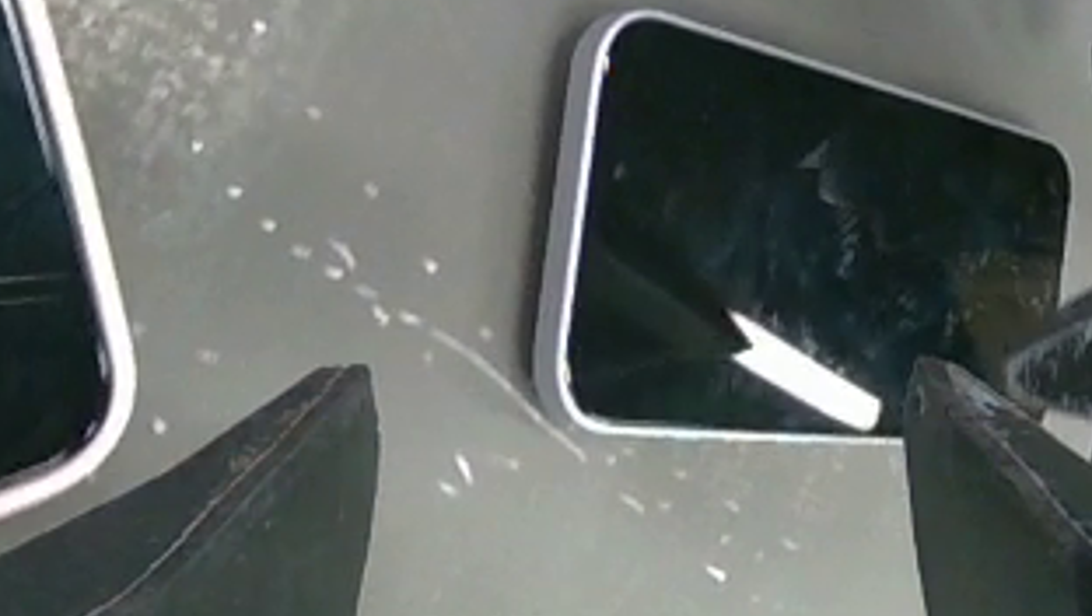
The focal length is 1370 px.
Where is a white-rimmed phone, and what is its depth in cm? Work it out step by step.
Position in the image: (785, 225)
Edge pixels: (780, 436), (829, 69)
Size in the image = √((829 − 780)² + (436 − 69)²) = 370 px
True size ≈ 7.1 cm
Depth = focal length × true size / size in the image = 1370 × 7.1 / 370 = 26.3 cm
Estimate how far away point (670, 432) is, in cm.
24.1
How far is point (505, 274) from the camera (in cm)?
22.6
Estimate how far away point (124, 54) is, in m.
0.18
